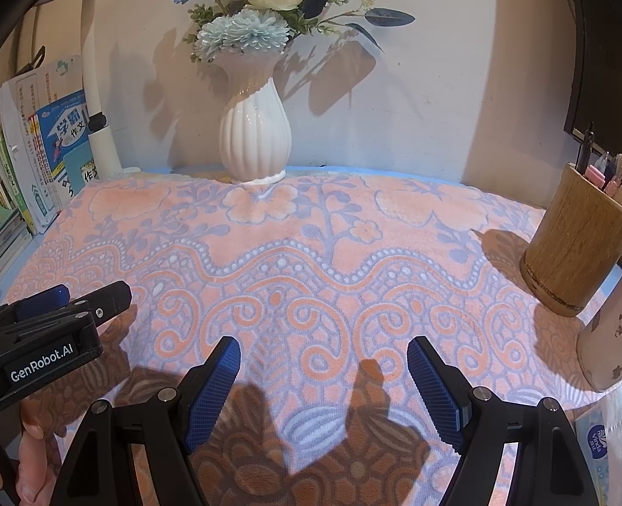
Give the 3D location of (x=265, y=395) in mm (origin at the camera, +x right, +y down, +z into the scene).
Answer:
(-25, 75, 123)

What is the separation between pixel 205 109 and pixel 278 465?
0.434 metres

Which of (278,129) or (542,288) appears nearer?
(542,288)

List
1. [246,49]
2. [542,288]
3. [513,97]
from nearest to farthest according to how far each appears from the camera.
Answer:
[542,288], [246,49], [513,97]

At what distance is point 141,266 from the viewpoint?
0.197 meters

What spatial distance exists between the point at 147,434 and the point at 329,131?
0.383 metres

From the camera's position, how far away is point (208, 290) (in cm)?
17.9

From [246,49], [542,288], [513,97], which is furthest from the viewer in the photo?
[513,97]

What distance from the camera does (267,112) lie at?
256 millimetres

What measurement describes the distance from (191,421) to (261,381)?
2.92 inches

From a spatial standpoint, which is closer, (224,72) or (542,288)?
(542,288)

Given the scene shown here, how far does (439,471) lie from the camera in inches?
3.35

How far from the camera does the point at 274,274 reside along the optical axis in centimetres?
19.1

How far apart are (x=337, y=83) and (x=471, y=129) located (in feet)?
0.675

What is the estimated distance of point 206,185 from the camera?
0.983 feet

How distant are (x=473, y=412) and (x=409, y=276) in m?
0.139

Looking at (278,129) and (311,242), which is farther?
(278,129)

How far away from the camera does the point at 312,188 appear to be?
288mm

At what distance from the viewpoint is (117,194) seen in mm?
289

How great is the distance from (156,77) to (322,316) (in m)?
0.440

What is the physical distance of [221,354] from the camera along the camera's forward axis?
0.091 m

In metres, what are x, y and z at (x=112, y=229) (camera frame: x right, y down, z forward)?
(-0.229, -0.031, 0.238)

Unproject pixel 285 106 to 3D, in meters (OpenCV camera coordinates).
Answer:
(-0.037, -0.210, 0.333)
